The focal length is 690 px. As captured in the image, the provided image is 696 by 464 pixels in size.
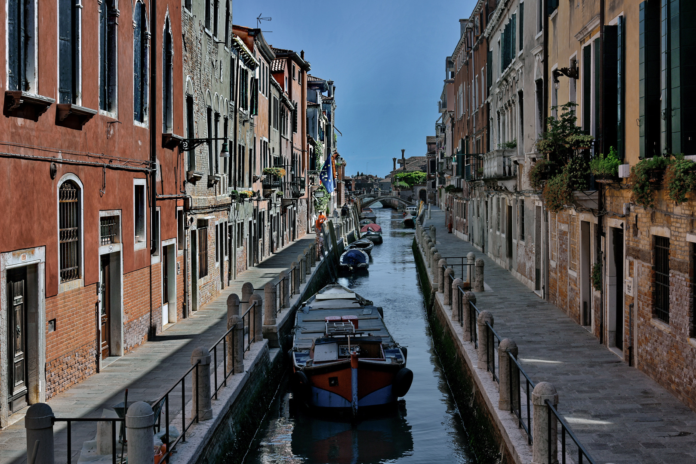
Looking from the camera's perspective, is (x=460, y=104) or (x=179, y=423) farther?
(x=460, y=104)

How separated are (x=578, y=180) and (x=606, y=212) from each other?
0.71 m

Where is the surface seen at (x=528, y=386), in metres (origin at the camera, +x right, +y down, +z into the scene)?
(1.85, 1.58, 7.08)

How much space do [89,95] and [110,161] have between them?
129cm

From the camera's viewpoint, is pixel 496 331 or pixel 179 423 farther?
pixel 496 331

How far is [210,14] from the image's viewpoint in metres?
18.3

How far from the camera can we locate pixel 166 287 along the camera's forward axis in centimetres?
1497

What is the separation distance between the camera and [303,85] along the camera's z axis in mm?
44938

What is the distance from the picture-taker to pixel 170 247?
14891mm

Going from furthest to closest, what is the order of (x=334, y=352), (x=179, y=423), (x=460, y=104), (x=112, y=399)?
(x=460, y=104)
(x=334, y=352)
(x=112, y=399)
(x=179, y=423)

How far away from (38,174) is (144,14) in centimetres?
536

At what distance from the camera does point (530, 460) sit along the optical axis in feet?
21.7

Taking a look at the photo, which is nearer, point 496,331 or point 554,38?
point 496,331

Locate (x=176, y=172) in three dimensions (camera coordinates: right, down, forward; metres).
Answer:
(-3.74, -1.29, 15.09)

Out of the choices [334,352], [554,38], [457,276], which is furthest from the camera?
[457,276]

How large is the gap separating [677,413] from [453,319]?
6562 mm

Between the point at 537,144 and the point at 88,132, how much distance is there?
778cm

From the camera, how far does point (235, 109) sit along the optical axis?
73.5 feet

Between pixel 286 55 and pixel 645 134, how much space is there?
108ft

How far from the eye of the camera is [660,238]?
9.32 meters

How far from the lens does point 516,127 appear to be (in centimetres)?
2205

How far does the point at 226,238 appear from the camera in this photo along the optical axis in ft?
68.3

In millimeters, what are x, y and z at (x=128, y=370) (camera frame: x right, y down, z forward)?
(-3395, 2145, 10680)
